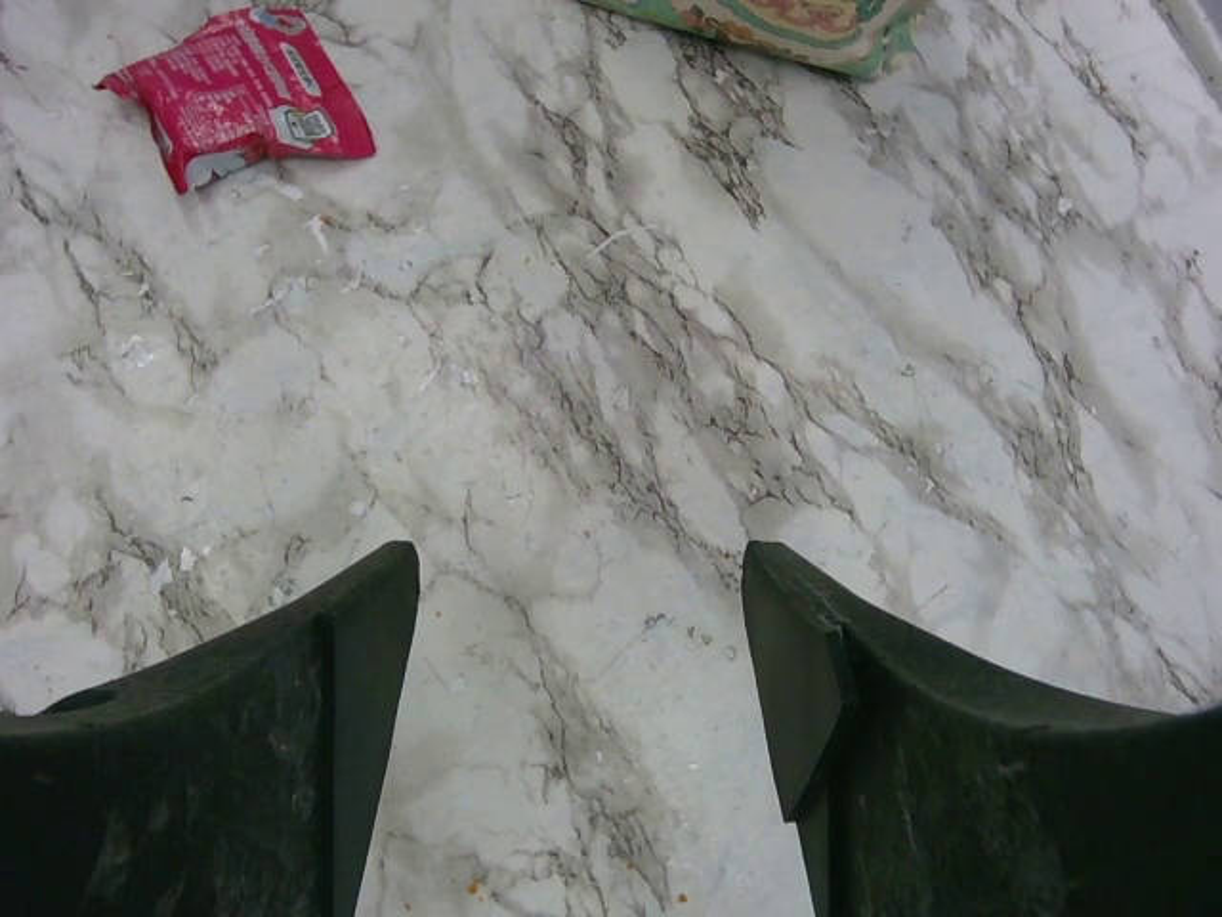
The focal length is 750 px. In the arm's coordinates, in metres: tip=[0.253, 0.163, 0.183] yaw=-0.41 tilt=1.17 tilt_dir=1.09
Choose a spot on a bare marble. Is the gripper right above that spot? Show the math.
Bare marble: pixel (655, 300)
Going straight down, the gripper lands at: (523, 622)
Error right in the picture ≈ 0.058 m
Error up in the picture ≈ 0.150 m
Picture right, in the arm's axes = (cos(yaw), sin(yaw)) = (cos(-0.41), sin(-0.41)) = (0.917, -0.399)
Picture up, in the arm's axes = (-sin(yaw), cos(yaw)) = (0.399, 0.917)
Move = error right * picture right + error up * picture up = 0.058 * (0.917, -0.399) + 0.150 * (0.399, 0.917) = (0.113, 0.114) m
New position = tip + move = (0.253, 0.163) + (0.113, 0.114) = (0.366, 0.277) m
Distance to move = sqrt(0.113^2 + 0.114^2) = 0.161 m
Lined up (within 0.02 m)? 0.161 >= 0.02, so no
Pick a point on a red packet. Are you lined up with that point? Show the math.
Red packet: pixel (249, 90)
Going straight down, the gripper lands at: (523, 622)
Error right in the picture ≈ -0.128 m
Error up in the picture ≈ 0.228 m
Picture right, in the arm's axes = (cos(yaw), sin(yaw)) = (cos(-0.41), sin(-0.41)) = (0.917, -0.399)
Picture up, in the arm's axes = (-sin(yaw), cos(yaw)) = (0.399, 0.917)
Move = error right * picture right + error up * picture up = -0.128 * (0.917, -0.399) + 0.228 * (0.399, 0.917) = (-0.026, 0.260) m
New position = tip + move = (0.253, 0.163) + (-0.026, 0.260) = (0.227, 0.423) m
Distance to move = sqrt((-0.026)^2 + 0.260^2) = 0.261 m
Lined up (within 0.02 m)? 0.261 >= 0.02, so no
